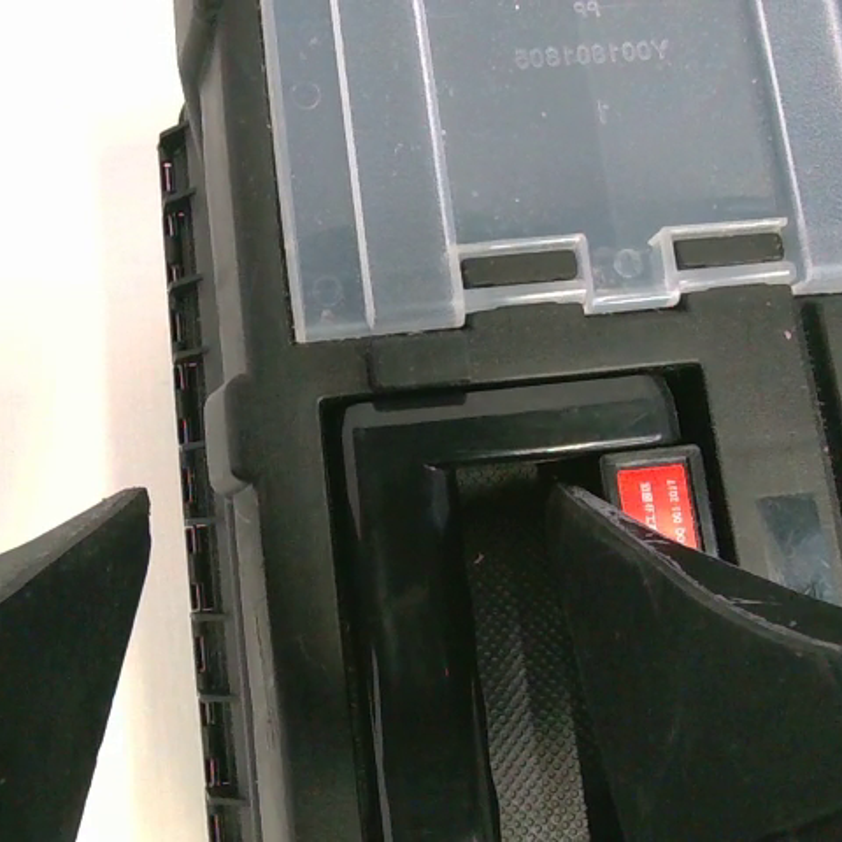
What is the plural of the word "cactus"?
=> Cacti or cactuses
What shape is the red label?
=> The red label is rectangular.
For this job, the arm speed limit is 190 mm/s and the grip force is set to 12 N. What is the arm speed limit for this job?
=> The arm speed limit is 190 mm/s.
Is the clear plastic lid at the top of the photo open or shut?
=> The clear plastic lid looks shut.
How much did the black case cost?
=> The photo can't show its price.
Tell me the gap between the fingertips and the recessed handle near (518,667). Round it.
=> 5 centimetres
